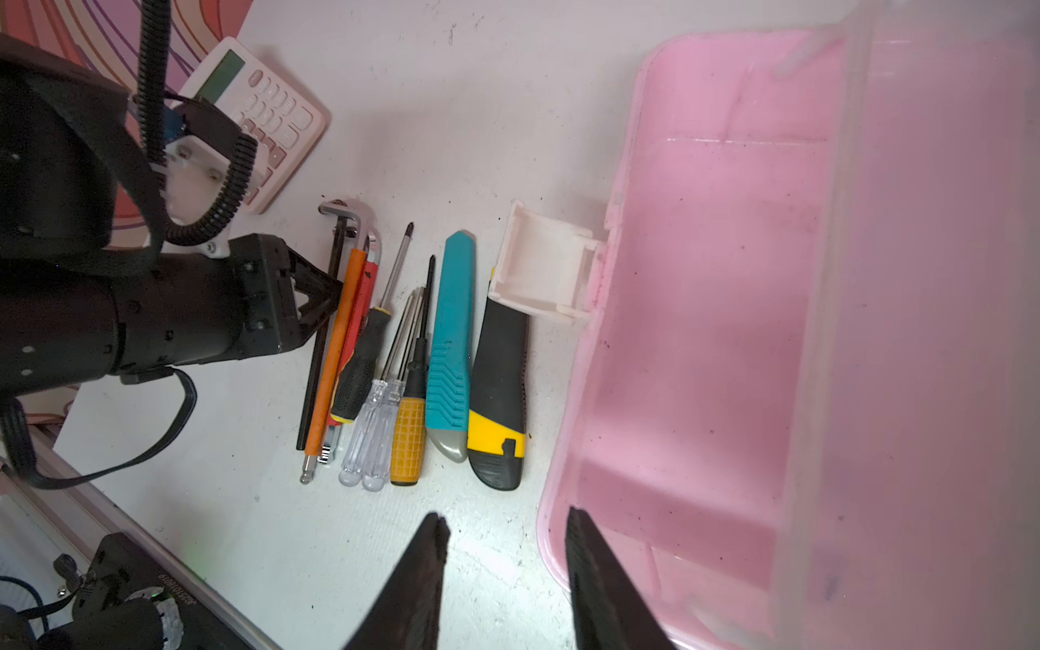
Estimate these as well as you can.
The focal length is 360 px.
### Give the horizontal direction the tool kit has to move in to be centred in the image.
Left.

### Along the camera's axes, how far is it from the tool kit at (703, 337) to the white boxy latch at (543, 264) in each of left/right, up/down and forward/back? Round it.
10cm to the left; 4cm up; 3cm back.

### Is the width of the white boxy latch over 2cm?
Yes.

